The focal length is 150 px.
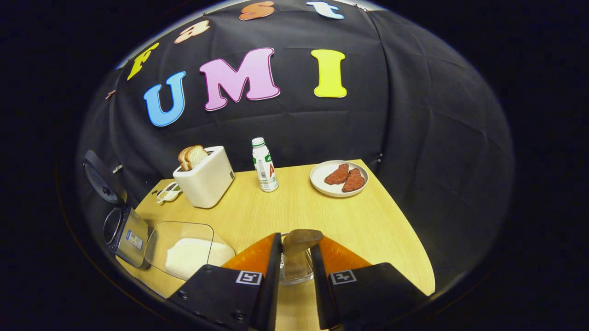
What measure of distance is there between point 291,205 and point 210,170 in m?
0.301

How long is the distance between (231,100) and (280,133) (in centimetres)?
30.5

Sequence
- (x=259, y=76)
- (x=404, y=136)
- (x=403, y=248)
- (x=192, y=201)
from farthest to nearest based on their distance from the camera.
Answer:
(x=404, y=136), (x=259, y=76), (x=192, y=201), (x=403, y=248)

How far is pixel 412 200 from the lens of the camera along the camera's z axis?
632 mm

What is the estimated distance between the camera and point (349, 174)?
519 mm

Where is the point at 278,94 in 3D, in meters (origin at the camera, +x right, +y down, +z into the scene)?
(-0.081, -0.386, 0.585)

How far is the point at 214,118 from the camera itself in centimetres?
59.0

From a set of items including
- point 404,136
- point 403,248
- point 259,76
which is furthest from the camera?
point 404,136

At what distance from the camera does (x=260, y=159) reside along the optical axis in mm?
451

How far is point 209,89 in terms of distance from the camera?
0.506 metres

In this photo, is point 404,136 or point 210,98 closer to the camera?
point 210,98

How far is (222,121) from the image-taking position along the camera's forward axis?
605 millimetres

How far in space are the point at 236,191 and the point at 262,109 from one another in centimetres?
42.2

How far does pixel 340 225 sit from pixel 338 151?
0.526 meters

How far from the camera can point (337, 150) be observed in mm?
773

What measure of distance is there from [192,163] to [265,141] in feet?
1.248

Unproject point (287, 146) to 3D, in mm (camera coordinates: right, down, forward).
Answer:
(-46, -134, 725)

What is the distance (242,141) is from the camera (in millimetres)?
676

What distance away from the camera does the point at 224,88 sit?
0.523m

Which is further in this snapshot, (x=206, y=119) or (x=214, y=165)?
(x=206, y=119)

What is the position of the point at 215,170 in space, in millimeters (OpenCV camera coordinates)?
(-290, 2, 474)

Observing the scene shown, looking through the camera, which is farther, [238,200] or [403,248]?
[238,200]

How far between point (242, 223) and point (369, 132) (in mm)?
791
